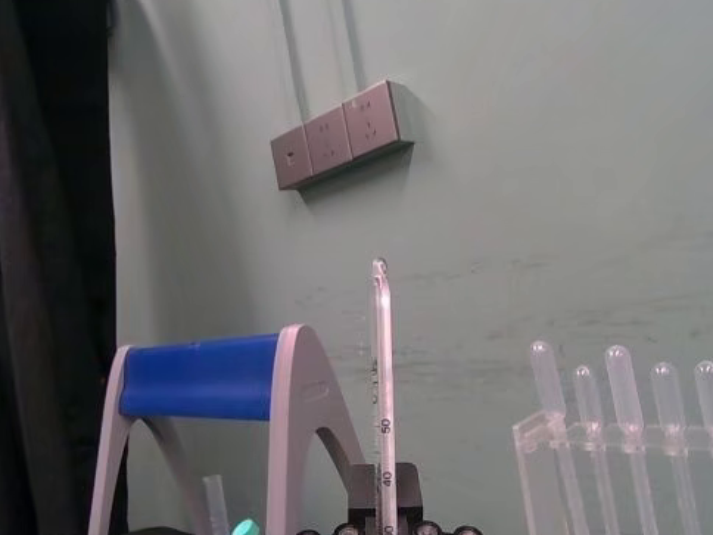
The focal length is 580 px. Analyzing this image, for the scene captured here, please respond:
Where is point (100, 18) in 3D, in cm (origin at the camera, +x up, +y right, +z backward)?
(57.4, -58.9, -132.2)

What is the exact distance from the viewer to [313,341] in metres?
0.451

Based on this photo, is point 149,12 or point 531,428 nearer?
point 531,428

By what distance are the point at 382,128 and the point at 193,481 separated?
0.511m

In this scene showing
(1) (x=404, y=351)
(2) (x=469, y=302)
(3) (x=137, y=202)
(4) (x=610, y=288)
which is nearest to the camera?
(4) (x=610, y=288)

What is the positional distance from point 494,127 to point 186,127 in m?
0.720

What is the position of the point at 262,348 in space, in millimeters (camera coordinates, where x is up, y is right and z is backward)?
(-66, -76, -469)

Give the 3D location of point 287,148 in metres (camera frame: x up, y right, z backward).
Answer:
(0.194, -0.111, -0.941)

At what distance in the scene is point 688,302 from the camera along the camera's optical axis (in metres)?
0.597

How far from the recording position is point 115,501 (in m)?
1.330

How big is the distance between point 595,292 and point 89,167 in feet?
3.521

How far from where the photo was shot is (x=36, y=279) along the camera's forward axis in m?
0.935

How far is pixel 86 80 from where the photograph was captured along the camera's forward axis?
1279 mm

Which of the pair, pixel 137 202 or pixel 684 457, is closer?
pixel 684 457

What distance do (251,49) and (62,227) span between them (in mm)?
459

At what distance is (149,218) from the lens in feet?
4.390

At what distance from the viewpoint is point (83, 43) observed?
1.285 metres

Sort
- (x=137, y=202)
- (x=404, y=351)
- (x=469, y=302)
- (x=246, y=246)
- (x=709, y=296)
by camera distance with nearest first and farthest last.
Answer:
(x=709, y=296), (x=469, y=302), (x=404, y=351), (x=246, y=246), (x=137, y=202)

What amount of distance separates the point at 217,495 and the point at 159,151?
903 millimetres

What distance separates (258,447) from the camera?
1115 millimetres

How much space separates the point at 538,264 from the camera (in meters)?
0.707

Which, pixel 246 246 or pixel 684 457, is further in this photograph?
pixel 246 246

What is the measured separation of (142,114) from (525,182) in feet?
3.155
